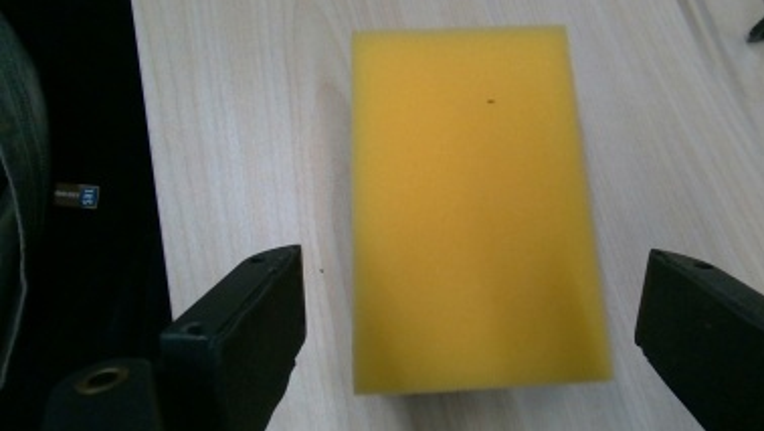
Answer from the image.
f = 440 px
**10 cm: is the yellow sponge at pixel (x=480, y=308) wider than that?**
no

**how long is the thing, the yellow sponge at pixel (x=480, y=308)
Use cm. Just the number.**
10.8

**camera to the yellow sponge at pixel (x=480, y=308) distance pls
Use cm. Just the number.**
12.1

